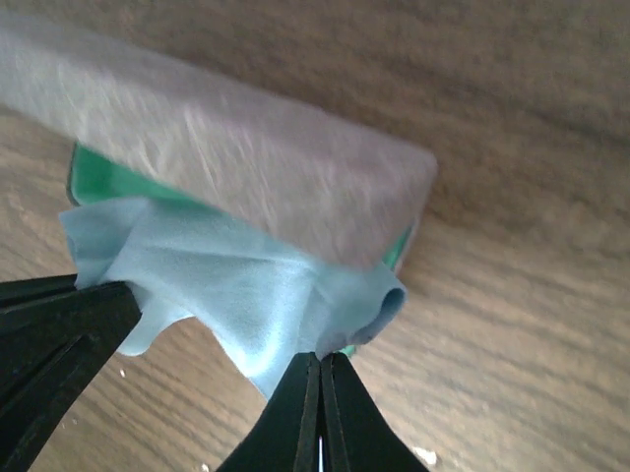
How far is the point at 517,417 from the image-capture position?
0.445ft

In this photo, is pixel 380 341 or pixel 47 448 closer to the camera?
pixel 380 341

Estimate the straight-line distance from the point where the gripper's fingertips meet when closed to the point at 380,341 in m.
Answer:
0.06

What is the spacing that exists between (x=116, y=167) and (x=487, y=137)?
0.17m

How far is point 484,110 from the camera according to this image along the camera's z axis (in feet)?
0.42

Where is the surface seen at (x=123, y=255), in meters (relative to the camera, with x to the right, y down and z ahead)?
(-0.051, 0.005, 0.103)

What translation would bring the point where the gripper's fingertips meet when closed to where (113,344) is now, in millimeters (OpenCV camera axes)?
(-63, -1, 22)

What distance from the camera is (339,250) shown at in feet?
0.22

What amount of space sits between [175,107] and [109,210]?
0.04 m

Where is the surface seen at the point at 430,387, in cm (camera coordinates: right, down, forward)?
(4.5, 5.8, 14.7)

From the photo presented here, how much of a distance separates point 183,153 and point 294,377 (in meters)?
0.05

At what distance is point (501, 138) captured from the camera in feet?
0.42

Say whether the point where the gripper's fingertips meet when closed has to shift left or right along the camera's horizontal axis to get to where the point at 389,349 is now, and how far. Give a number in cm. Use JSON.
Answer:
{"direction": "right", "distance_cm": 2.9}

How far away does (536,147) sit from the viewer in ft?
0.41

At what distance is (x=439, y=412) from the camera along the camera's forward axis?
5.77 inches

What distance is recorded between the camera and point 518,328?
5.20 inches

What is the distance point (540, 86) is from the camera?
12.1 cm

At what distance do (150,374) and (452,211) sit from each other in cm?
17.5

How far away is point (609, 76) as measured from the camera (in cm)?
11.4

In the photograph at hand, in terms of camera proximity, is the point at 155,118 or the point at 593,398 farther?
the point at 593,398

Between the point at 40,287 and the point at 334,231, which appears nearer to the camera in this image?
the point at 334,231

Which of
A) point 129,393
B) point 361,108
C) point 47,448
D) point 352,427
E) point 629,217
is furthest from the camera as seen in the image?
point 47,448

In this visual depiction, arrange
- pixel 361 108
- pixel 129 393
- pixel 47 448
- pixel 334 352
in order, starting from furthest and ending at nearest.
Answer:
1. pixel 47 448
2. pixel 129 393
3. pixel 361 108
4. pixel 334 352

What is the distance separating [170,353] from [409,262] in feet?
0.43

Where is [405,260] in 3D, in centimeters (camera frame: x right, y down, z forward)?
(3.5, 0.9, 14.4)

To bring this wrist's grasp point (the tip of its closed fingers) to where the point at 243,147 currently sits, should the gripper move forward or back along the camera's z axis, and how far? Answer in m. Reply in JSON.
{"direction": "back", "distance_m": 0.026}

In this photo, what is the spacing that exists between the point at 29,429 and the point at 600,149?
181 millimetres
